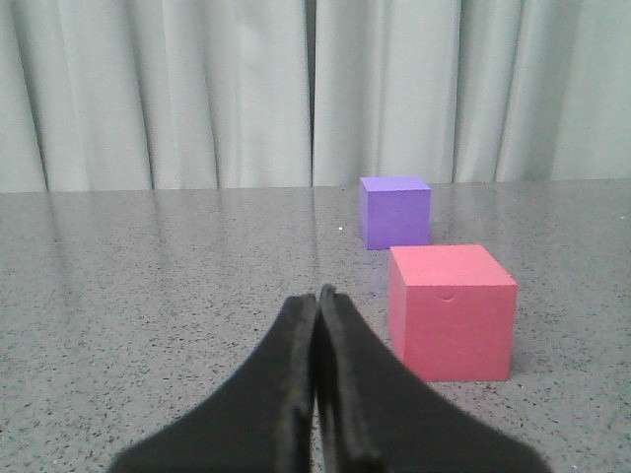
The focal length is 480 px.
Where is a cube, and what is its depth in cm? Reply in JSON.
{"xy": [452, 304], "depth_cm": 26.2}
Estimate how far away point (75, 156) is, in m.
0.722
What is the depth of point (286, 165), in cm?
73.1
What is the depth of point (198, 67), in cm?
68.3
